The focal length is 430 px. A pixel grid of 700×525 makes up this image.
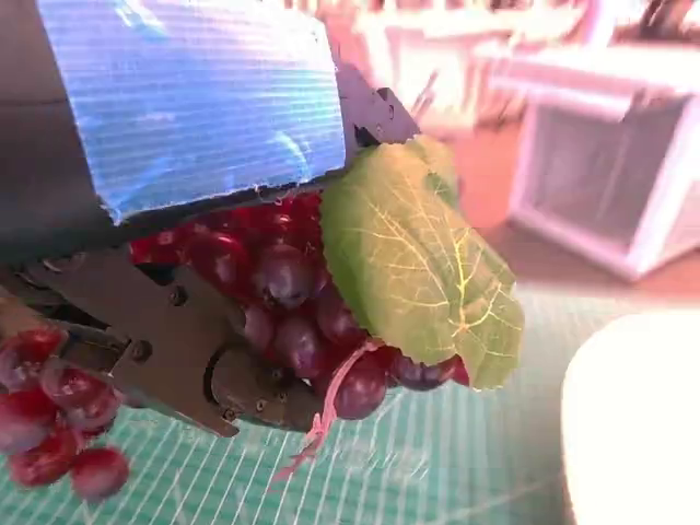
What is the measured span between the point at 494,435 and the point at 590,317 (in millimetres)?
137

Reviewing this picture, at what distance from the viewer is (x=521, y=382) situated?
262 mm

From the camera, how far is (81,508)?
0.201m

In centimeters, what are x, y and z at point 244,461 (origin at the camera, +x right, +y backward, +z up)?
(-5.4, -22.0, -10.1)

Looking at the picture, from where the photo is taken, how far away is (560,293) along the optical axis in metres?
0.337

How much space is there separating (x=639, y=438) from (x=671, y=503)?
2.9 cm

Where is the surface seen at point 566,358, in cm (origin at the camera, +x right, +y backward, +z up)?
(14.2, -27.8, -6.1)

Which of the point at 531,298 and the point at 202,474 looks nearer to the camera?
the point at 202,474

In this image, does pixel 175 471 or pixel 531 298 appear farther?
pixel 531 298

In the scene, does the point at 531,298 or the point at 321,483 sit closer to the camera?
the point at 321,483

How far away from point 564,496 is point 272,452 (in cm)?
14.5

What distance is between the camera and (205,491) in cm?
20.7

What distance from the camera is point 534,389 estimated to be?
256 millimetres

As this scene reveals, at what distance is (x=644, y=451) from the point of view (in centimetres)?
21.0

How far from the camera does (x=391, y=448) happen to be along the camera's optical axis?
226 millimetres

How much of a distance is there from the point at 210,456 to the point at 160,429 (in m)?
0.037

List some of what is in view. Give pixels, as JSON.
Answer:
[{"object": "leaf", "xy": [422, 264]}]

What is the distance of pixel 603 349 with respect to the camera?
0.201m
